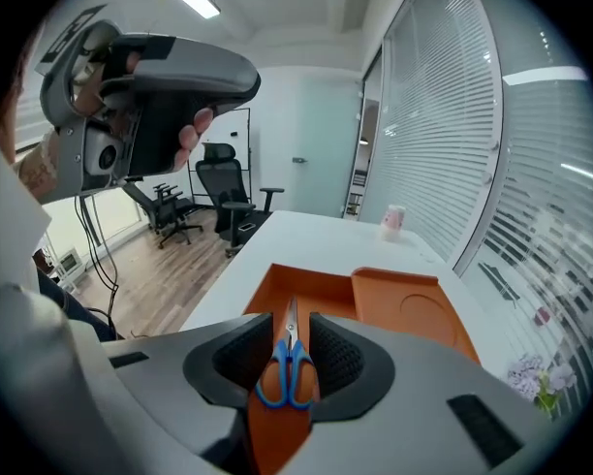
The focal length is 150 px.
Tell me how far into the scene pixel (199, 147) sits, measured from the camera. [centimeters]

Roughly 190.1 cm from the viewpoint.

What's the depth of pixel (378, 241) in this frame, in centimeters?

42.0 cm, roughly.

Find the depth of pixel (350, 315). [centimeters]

19.6 cm from the camera.

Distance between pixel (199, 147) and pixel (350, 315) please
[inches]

Close to 112.0 in.

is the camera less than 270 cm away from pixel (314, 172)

Yes.

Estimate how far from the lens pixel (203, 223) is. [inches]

87.4 in from the camera.

